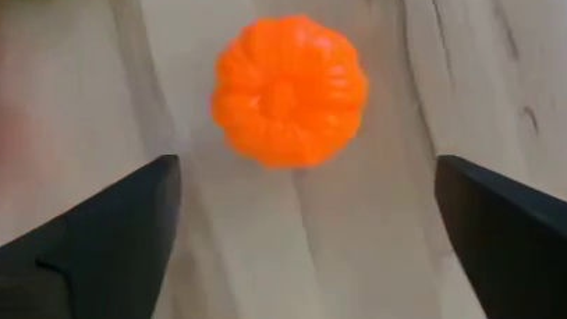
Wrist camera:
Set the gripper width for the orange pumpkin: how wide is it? 0.050 m
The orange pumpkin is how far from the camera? 0.144 m
